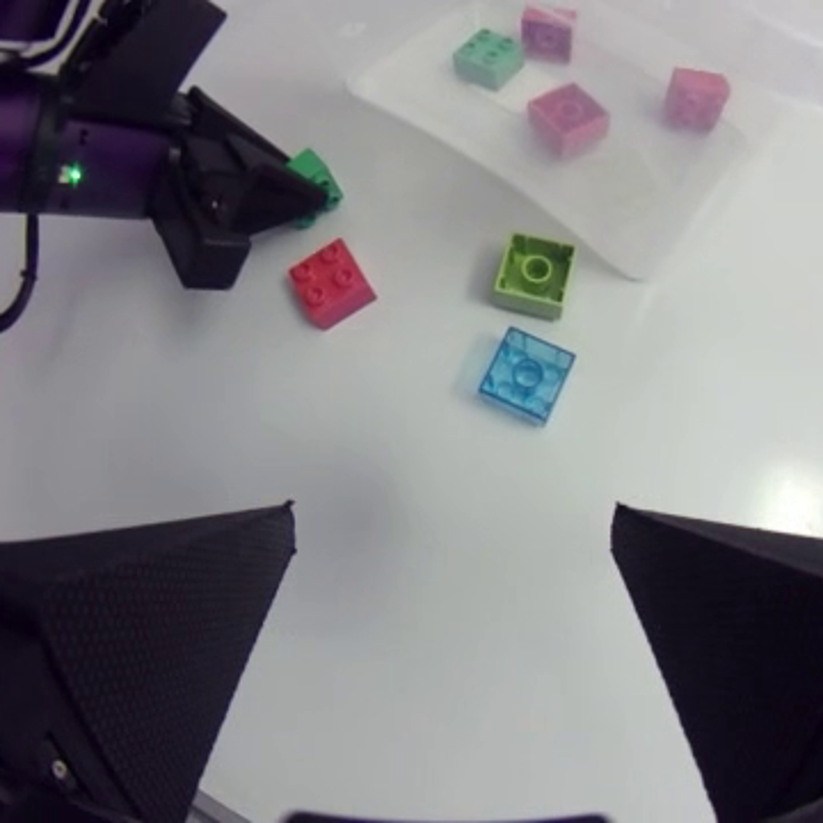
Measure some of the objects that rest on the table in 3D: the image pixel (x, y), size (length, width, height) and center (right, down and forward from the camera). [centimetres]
1. lime green toy brick: [533, 275], [3.5, 3.2, 2.2], [5.7, -6.1, 23.1] cm

